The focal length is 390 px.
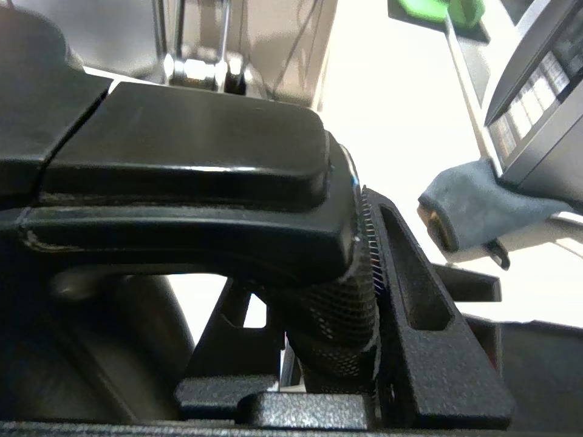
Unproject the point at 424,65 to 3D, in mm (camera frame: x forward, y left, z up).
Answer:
(706, -239, 277)

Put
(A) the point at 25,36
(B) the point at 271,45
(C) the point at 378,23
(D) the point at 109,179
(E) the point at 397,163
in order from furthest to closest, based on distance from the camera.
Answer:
(B) the point at 271,45, (C) the point at 378,23, (E) the point at 397,163, (A) the point at 25,36, (D) the point at 109,179

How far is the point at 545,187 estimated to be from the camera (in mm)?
490

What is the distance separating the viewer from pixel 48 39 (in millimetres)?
87

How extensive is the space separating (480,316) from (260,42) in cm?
148.1

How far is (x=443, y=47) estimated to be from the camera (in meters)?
0.755

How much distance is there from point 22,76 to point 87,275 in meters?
0.042

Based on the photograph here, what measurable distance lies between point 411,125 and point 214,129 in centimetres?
57.5

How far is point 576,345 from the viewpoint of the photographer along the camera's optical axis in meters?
0.389

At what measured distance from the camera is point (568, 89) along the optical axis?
1.309 ft

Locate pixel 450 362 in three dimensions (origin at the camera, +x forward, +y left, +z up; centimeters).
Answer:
(7.1, -2.9, -2.6)

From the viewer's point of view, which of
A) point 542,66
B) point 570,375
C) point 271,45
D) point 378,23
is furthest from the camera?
point 271,45

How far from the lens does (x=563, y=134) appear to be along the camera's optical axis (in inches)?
16.87

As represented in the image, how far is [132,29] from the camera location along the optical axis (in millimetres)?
1527

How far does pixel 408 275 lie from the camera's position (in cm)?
9.2

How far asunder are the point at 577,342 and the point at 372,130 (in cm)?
35.9

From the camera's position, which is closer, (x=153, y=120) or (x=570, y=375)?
(x=153, y=120)

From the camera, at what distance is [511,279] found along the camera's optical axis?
0.433 meters

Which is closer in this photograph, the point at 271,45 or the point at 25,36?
the point at 25,36

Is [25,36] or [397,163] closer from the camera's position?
[25,36]

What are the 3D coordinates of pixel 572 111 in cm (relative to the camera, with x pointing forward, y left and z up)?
(40.7, -29.4, 11.2)

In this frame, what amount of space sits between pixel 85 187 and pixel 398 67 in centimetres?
71.9
